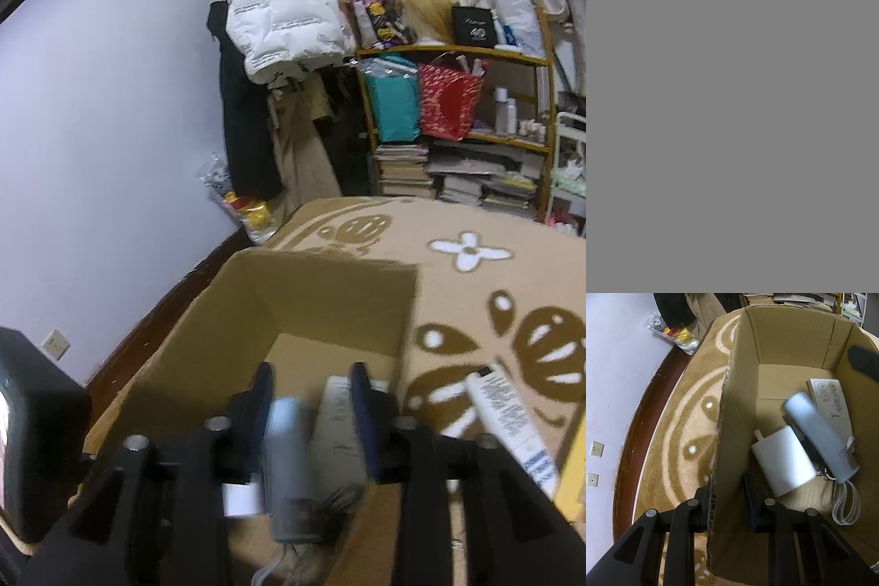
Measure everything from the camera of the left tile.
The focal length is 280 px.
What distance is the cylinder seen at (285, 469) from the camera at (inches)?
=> approximately 6 inches
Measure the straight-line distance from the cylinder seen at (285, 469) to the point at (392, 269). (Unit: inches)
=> approximately 6 inches
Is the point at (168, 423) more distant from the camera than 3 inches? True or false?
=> true
